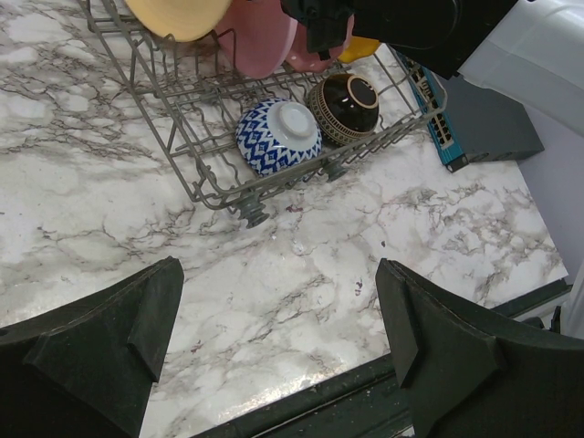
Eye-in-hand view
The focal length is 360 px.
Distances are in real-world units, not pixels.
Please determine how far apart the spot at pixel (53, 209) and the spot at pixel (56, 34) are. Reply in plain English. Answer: Straight-line distance, the spot at pixel (53, 209) to the spot at pixel (56, 34): 21.3 cm.
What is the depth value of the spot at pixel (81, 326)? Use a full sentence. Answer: From where the picture was taken, the spot at pixel (81, 326) is about 8.0 cm away.
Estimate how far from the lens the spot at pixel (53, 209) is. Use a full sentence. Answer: The depth of the spot at pixel (53, 209) is 34.1 cm.
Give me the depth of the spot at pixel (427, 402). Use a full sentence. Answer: The distance between the lens and the spot at pixel (427, 402) is 9.6 cm.
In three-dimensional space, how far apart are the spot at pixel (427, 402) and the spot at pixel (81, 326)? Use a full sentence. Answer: The 3D distance between the spot at pixel (427, 402) and the spot at pixel (81, 326) comes to 9.0 cm.
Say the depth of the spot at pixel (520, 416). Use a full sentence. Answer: In this image, the depth of the spot at pixel (520, 416) is roughly 6.0 cm.
